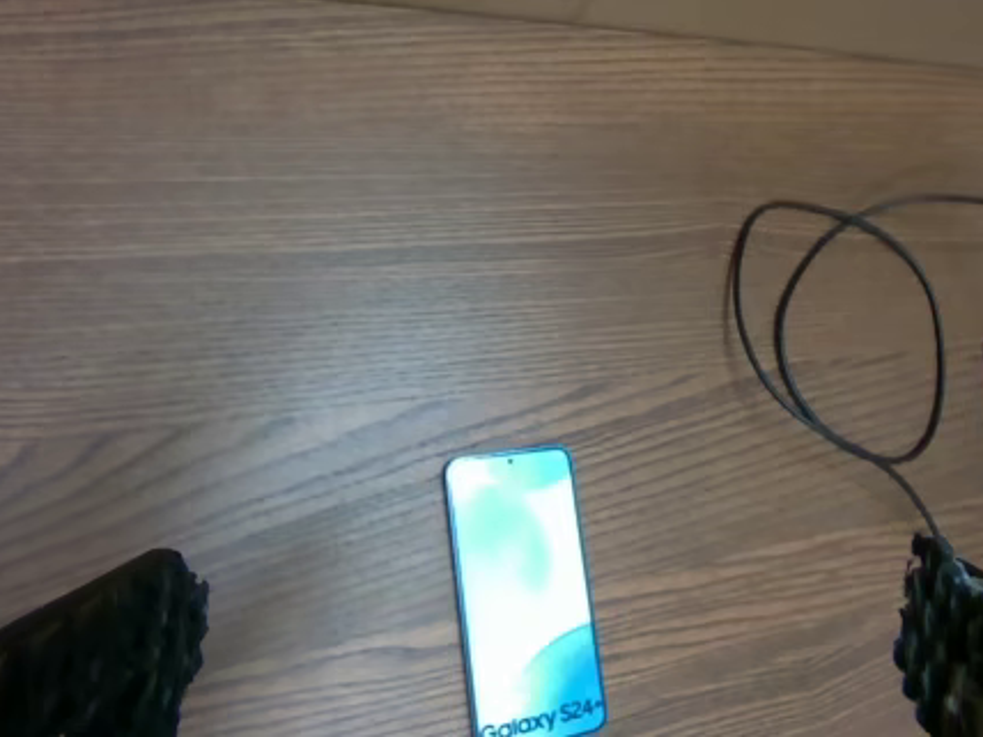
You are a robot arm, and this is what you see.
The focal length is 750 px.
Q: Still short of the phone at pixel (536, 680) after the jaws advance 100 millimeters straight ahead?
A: yes
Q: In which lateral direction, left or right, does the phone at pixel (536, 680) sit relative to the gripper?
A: left
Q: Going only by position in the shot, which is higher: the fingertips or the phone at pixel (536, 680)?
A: the fingertips
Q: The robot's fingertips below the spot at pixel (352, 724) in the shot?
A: no
